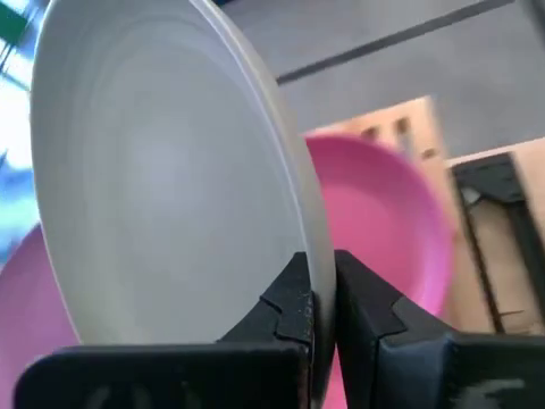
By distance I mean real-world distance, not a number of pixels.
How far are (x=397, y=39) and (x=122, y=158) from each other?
1904 mm

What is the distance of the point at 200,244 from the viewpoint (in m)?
0.150

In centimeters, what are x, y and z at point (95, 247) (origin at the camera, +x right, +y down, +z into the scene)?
(-9.1, 2.2, 19.2)

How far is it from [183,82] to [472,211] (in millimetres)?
369

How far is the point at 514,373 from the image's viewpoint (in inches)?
1.35

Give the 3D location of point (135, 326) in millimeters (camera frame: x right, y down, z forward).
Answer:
(-65, 58, 176)

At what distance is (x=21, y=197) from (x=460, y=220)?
10.292ft

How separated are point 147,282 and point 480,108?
155.5 centimetres

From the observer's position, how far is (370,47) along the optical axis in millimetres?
1829

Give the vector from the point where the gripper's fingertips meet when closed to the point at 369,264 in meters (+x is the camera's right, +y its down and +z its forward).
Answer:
(0.051, 0.021, 0.138)

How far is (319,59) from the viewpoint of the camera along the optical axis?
1960mm

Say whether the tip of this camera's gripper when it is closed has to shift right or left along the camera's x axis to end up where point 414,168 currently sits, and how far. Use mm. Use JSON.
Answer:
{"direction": "right", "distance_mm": 80}

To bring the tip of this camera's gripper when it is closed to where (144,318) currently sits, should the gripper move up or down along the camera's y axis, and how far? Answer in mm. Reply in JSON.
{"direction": "down", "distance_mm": 35}

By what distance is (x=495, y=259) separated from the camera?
371mm

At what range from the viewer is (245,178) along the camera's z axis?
0.127 m

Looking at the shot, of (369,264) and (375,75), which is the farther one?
(375,75)

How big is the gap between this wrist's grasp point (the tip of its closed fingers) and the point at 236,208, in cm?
4.1

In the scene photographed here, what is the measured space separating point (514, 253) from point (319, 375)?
0.370 meters

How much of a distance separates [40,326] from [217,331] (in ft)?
0.841

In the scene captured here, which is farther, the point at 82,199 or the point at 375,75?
the point at 375,75

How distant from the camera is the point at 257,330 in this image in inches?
2.43

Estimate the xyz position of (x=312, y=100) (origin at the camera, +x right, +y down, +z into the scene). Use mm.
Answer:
(204, -522, 1839)

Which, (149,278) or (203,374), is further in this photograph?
(149,278)

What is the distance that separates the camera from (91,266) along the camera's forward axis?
190mm

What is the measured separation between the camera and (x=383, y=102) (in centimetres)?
163.0

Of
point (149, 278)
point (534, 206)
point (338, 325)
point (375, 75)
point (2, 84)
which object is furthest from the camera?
point (2, 84)

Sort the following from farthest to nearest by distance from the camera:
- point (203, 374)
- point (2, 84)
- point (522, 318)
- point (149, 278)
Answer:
point (2, 84), point (522, 318), point (149, 278), point (203, 374)
